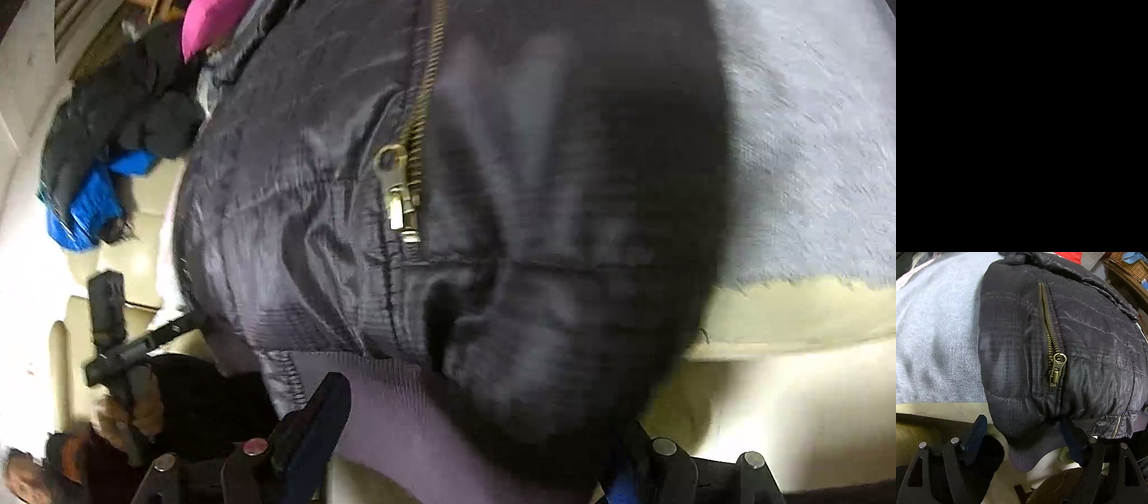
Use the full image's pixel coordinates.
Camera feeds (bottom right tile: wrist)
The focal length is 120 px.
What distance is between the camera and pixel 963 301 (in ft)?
0.38

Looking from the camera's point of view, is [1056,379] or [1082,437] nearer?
[1082,437]

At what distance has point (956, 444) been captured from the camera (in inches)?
2.31

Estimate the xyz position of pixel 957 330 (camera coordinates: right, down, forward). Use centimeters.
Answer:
(-6.8, -5.1, 10.5)

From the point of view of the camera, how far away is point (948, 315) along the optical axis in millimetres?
106

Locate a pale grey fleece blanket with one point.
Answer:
[922,333]

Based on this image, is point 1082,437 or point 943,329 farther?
point 943,329

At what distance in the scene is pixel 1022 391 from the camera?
9.4 cm

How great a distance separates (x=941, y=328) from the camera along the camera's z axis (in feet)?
0.33

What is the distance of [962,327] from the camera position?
0.11 m

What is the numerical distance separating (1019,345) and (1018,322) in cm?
2.2

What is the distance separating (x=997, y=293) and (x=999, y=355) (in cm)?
6.6

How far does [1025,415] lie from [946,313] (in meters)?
0.14

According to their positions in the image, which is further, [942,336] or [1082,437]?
[942,336]

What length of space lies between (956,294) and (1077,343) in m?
0.17

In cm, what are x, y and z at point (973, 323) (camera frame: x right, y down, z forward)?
(-5.2, -6.1, 11.3)

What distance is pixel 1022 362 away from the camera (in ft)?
0.30

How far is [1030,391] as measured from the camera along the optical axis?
0.316ft

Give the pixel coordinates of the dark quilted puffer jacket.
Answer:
[1081,345]
